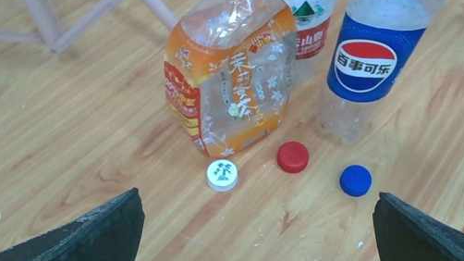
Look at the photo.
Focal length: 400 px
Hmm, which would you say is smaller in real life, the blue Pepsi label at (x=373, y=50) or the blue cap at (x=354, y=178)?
blue cap
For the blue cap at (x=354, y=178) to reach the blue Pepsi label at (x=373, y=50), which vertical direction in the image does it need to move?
up
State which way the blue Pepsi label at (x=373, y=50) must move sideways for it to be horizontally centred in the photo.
left
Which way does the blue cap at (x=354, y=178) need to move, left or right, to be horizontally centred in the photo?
left
